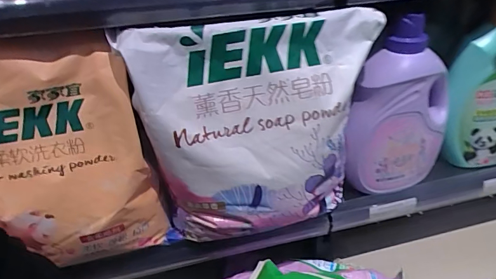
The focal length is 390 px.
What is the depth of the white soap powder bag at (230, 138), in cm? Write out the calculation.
Opposite edges: (106, 34), (380, 34)
True size ≈ 37.3 cm
Size in pixels = 380 - 106 = 274 px
Distance from the camera = focal length × true size / size in pixels = 390 × 37.3 / 274 = 53.1 cm
